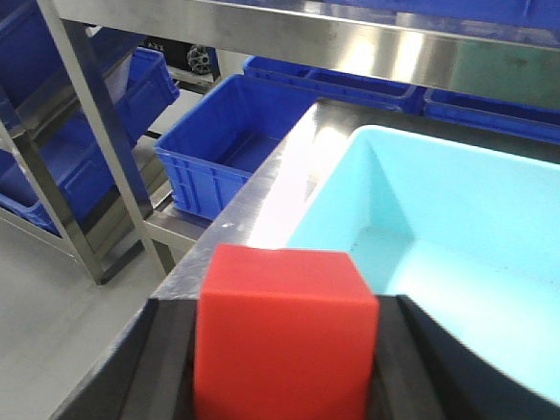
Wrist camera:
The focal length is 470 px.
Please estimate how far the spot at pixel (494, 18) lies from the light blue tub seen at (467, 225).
25.7 centimeters
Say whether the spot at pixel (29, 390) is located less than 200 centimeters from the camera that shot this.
yes
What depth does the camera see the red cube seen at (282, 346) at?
8.9 centimeters
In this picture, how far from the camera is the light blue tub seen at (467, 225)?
36.4 centimeters
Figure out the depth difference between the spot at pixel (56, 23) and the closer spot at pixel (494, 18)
21.0 centimeters
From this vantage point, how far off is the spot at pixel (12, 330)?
130.4 centimeters
